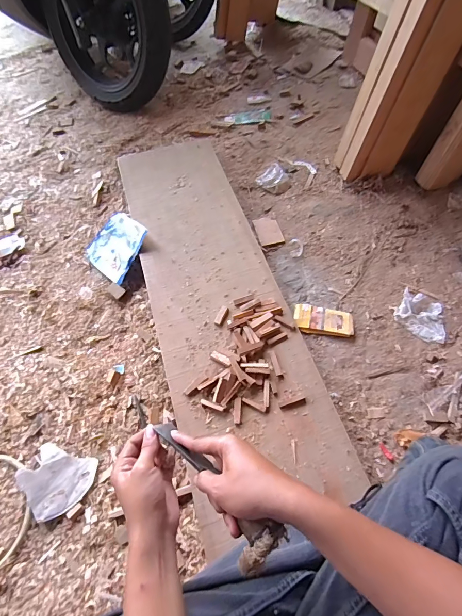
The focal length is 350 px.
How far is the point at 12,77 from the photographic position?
1462 mm

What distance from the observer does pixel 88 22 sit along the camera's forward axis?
43.52 inches

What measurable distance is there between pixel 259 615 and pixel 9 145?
1.456 metres

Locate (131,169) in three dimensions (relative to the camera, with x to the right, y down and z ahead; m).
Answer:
(-0.275, -0.382, 0.972)

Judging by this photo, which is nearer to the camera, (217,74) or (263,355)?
(263,355)

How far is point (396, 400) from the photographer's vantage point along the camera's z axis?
2.190 feet

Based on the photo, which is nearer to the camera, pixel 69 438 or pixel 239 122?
pixel 69 438

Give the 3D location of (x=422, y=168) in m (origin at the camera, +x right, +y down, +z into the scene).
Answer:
(0.496, -0.360, 0.909)

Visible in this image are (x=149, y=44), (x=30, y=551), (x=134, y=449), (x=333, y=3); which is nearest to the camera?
(x=134, y=449)

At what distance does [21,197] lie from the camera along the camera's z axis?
104.1cm

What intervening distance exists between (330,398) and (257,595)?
0.326m

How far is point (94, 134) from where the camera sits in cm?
119.4

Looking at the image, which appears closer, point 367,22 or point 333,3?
point 367,22

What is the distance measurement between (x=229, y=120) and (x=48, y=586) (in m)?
1.256

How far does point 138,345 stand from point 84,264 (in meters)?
0.300

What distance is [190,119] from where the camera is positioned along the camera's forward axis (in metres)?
1.188

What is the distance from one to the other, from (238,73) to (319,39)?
0.341 metres

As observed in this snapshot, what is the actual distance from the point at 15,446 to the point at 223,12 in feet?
5.310

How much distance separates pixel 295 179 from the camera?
0.997 m

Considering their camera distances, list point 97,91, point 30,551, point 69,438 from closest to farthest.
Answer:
1. point 30,551
2. point 69,438
3. point 97,91

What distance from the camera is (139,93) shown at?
3.952 ft

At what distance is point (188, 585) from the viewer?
16.56 inches

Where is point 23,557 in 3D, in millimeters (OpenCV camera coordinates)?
(-340, 409, 574)
